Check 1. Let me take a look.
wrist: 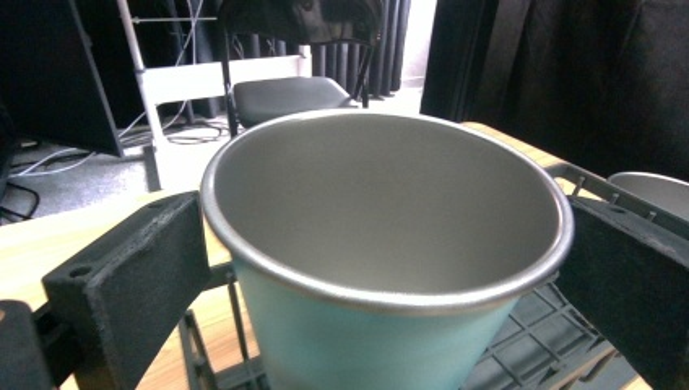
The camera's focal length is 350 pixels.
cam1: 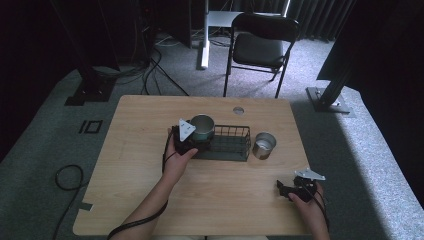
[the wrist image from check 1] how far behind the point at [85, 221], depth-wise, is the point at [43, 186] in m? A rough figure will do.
1.1 metres
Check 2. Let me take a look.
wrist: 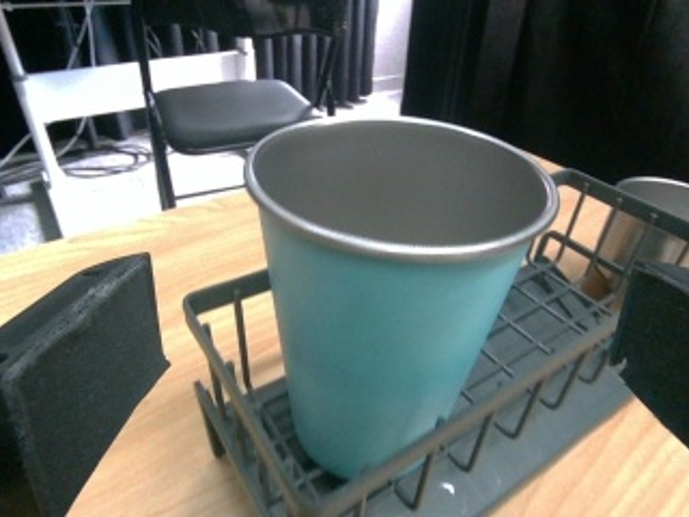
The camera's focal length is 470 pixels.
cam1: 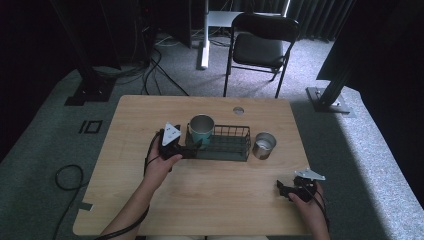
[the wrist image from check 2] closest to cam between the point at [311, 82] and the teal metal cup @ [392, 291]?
The teal metal cup @ [392, 291]
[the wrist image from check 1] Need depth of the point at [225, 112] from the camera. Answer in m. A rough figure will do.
2.0 metres
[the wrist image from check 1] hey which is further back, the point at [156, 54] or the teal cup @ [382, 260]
The point at [156, 54]
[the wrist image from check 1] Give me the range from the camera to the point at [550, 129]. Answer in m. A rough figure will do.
1.3 metres
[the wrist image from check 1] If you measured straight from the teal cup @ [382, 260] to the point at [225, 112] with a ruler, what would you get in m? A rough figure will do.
2.1 metres
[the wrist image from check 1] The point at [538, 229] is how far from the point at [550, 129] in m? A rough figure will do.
1.4 metres
